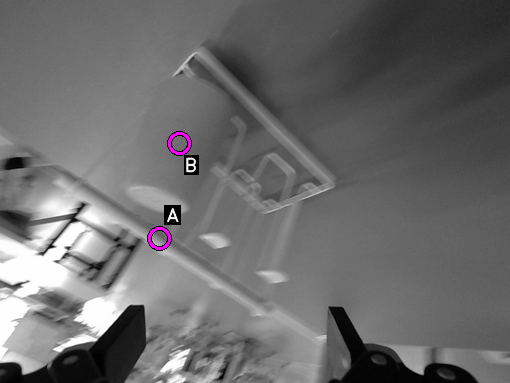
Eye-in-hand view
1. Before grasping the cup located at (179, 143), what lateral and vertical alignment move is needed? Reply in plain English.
Pointing the fingers straight at the cup located at (179, 143) calls for a shift of 5.2cm to the left and 9.6cm up.
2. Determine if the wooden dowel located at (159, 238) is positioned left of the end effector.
yes
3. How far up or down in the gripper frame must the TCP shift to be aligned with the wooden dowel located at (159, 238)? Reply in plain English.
The up/down move of the end effector in its own frame that lines it up with the wooden dowel located at (159, 238) is 1.1cm up.
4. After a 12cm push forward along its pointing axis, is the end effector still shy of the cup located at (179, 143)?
no
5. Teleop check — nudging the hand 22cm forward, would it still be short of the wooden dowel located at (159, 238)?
no
